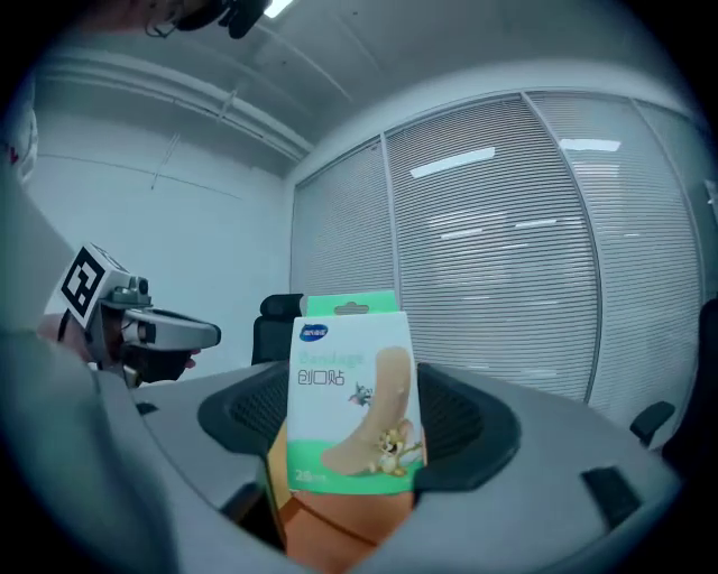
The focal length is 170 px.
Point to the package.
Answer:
(353,396)

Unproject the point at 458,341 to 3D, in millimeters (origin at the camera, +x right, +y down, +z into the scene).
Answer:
(517, 306, 777)

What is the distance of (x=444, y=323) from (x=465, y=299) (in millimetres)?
162

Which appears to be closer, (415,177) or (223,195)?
(415,177)

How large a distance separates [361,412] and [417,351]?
95.3cm

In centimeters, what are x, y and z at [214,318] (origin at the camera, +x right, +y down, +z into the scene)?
(-129.8, 33.1, 124.5)

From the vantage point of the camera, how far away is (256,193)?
63.71 inches

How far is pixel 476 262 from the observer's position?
2.465ft

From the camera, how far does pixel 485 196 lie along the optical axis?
71.8 cm

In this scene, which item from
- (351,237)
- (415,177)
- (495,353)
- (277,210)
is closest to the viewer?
(495,353)

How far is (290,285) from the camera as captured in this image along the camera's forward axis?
163.8 cm

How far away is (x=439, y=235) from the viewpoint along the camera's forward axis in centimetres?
86.4

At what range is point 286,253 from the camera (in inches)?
67.17

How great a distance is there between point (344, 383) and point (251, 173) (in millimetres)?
2327

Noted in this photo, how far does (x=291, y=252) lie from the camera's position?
1.680 meters

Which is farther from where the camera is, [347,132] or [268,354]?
[347,132]

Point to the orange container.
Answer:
(333,526)

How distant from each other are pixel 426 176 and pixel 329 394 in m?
1.182

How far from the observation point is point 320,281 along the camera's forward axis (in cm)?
139.0
